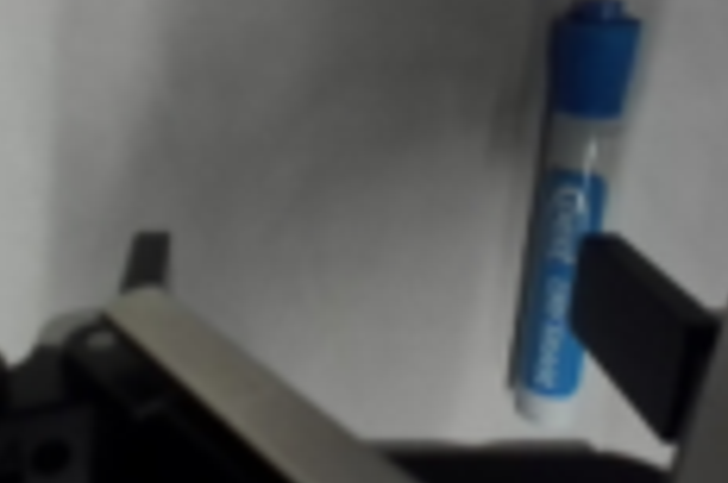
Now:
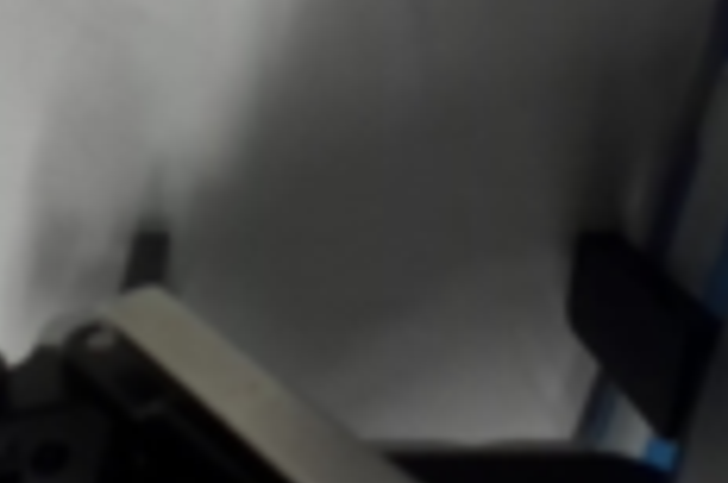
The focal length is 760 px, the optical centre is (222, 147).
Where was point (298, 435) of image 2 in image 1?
on the gripper
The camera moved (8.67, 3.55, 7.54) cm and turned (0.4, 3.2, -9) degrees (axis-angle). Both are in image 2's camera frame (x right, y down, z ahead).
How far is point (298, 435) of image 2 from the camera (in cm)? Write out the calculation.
Same point in image 1: it moves with the camera, so can't triangulate
Depth by eye ≈ 8.3 cm
